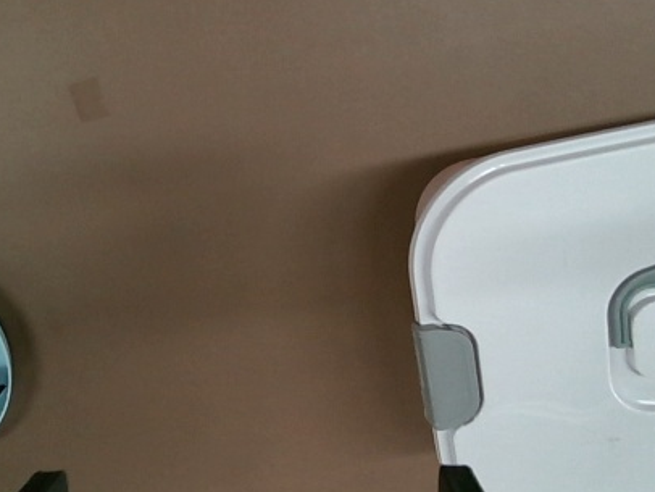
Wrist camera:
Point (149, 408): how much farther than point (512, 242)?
18.5 centimetres

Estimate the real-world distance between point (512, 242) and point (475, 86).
17.3 centimetres

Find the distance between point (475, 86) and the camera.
46.8 centimetres

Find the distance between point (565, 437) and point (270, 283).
24.1 centimetres

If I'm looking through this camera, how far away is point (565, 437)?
37.5 centimetres

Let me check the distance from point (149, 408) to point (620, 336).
36.9 centimetres

